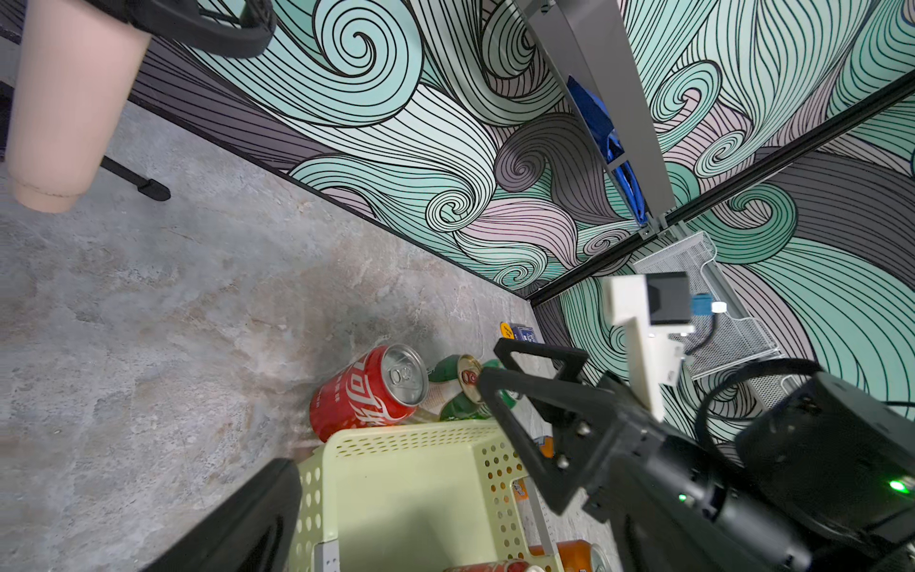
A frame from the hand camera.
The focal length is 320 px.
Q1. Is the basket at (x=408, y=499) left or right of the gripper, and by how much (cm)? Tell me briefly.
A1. It's 4.8 centimetres left.

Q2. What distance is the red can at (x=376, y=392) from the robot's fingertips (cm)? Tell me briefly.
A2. approx 18.3 centimetres

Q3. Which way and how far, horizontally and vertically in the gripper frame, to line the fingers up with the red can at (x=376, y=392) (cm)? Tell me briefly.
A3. You'd move 6.2 centimetres left and 10.1 centimetres down.

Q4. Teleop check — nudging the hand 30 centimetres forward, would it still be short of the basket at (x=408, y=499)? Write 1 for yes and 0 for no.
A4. 0

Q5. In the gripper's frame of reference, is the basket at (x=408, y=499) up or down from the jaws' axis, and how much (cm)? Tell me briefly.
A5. Jog 26.5 centimetres down.

